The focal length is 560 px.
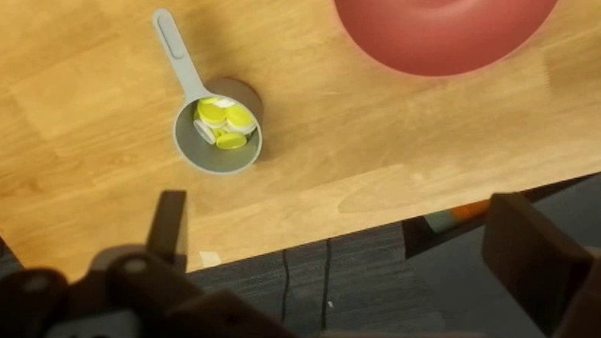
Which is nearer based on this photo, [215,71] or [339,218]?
[215,71]

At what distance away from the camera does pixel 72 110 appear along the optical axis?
1.913ft

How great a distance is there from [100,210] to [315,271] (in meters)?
1.069

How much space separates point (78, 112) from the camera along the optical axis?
58.4cm

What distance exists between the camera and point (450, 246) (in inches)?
37.47

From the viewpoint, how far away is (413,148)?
0.578 m

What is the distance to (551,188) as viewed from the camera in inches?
35.70

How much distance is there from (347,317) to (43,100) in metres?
1.344

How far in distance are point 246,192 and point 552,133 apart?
0.308 m

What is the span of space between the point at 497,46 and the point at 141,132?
0.357 m

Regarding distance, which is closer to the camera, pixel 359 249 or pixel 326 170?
pixel 326 170

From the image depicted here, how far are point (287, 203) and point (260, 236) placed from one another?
0.190ft

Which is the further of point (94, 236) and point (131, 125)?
point (94, 236)

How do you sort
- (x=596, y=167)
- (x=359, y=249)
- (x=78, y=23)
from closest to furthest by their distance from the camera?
(x=78, y=23), (x=596, y=167), (x=359, y=249)

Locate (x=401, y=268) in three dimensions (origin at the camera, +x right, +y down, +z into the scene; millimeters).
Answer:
(276, 277, 1627)

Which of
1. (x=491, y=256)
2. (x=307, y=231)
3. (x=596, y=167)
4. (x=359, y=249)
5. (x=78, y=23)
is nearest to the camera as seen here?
(x=491, y=256)

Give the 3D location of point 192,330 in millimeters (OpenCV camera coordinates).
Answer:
(-17, 26, 89)

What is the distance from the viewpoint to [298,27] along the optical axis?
0.517m

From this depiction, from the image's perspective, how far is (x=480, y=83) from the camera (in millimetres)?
537

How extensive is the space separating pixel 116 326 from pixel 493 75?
19.12 inches

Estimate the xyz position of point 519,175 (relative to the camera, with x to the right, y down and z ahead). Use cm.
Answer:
(21.4, 0.6, 58.4)

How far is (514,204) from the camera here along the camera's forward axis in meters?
0.154

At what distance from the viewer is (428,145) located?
1.887 feet
